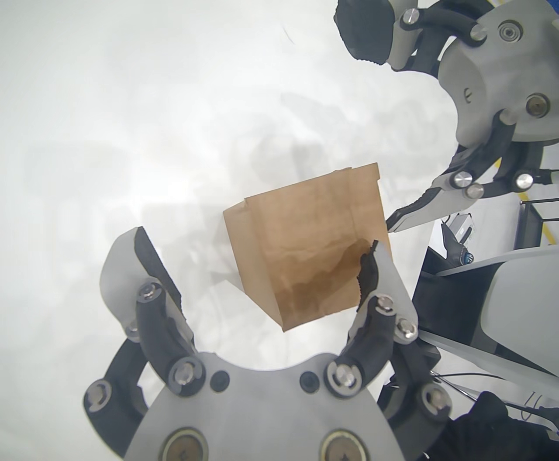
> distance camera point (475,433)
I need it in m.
0.512 m
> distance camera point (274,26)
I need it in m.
0.210 m
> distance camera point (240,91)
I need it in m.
0.198 m
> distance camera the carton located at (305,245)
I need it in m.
0.125 m
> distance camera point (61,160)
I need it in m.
0.146 m
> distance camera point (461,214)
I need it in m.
1.262 m
